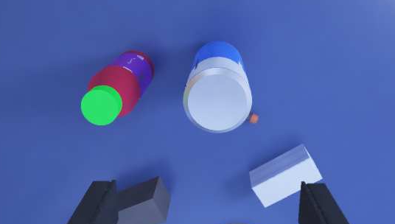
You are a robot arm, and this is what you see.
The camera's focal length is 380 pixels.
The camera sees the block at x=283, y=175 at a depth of 16.2 inches.
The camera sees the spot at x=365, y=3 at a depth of 15.0 inches.
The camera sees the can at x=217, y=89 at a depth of 11.1 inches.
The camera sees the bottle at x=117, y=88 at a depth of 12.3 inches.
